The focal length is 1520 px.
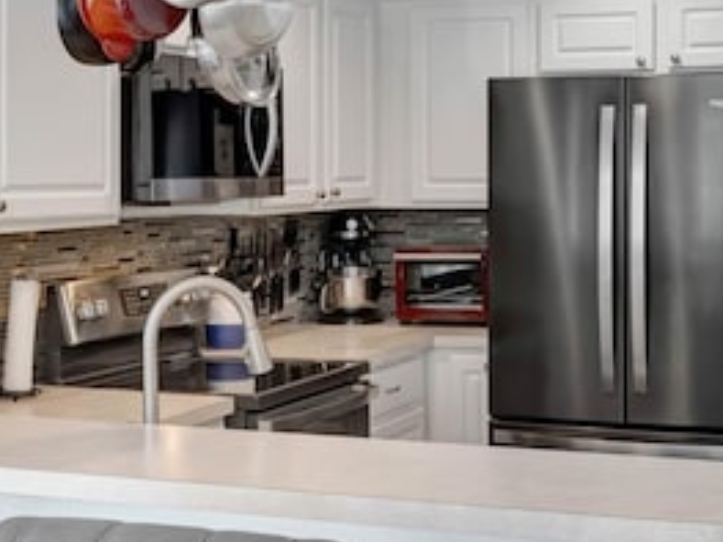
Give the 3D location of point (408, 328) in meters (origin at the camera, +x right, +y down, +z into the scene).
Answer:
(0.17, 0.21, 5.58)

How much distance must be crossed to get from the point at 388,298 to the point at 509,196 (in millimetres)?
1358

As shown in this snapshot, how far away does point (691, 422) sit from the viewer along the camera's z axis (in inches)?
180

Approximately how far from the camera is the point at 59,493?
235 centimetres

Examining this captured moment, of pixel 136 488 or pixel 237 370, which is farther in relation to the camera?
pixel 237 370

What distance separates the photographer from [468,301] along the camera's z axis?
564cm

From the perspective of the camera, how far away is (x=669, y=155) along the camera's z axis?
181 inches

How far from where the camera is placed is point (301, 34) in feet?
16.7

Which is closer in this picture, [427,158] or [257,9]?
[257,9]

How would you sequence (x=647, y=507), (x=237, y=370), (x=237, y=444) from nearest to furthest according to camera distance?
(x=647, y=507), (x=237, y=444), (x=237, y=370)

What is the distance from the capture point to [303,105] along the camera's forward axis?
5108 mm

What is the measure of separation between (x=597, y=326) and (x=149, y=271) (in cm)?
141

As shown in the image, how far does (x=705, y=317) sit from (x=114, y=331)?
69.0 inches

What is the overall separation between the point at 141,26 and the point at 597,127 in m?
2.52

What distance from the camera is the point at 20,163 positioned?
3623 mm

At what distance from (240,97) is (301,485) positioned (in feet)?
2.23

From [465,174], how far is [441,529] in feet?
11.7

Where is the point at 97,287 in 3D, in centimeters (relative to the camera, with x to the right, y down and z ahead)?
(-75, 5, 439)

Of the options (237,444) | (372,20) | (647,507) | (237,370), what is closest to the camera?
(647,507)

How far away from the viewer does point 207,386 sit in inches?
172

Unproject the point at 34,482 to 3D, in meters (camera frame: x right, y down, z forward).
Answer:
(-0.50, 0.32, 2.36)

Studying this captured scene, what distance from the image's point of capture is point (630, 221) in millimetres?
4612

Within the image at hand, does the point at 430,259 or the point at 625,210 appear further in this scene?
the point at 430,259
